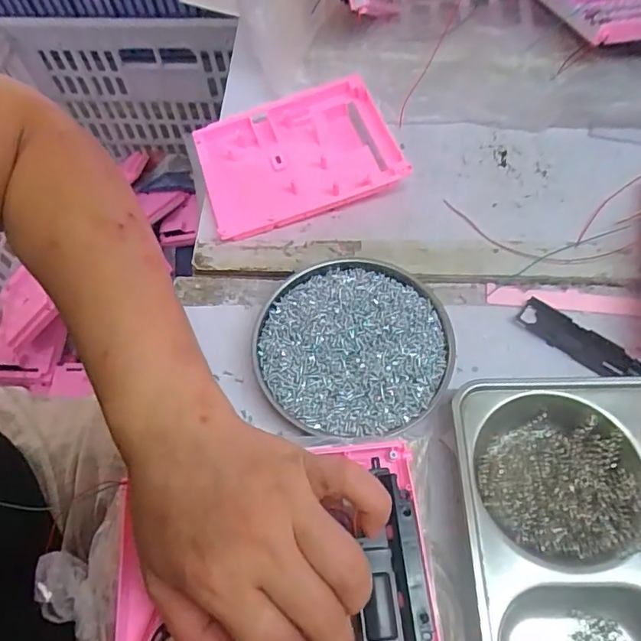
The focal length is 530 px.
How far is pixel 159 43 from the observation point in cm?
99.1

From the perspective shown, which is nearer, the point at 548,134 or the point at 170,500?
the point at 170,500

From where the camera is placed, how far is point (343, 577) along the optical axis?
8.72 inches

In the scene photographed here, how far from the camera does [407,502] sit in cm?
28.3

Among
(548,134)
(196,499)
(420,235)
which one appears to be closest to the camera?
(196,499)

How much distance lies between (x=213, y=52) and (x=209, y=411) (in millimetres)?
915

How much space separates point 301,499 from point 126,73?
1091 millimetres

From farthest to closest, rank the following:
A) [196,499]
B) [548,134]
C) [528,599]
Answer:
[548,134]
[528,599]
[196,499]

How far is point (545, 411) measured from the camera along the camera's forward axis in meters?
0.34

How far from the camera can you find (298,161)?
17.41 inches

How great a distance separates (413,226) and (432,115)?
0.13 m

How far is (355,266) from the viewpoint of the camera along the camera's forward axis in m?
0.40

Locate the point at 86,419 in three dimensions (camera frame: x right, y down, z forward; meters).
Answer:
(-0.199, 0.084, 0.447)

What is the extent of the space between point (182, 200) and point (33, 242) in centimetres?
96.1

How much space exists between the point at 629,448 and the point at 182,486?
0.26 meters

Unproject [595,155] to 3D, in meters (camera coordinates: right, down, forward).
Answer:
(0.239, -0.143, 0.457)

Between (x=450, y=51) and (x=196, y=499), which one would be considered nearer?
(x=196, y=499)

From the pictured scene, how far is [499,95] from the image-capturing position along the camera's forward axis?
0.48m

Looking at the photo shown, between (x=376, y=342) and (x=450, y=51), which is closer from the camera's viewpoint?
(x=376, y=342)

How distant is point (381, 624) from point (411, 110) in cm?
40.7

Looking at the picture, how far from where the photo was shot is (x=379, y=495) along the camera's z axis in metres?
0.24

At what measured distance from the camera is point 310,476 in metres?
0.24

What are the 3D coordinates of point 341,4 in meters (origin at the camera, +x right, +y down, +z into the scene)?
(0.020, -0.294, 0.488)
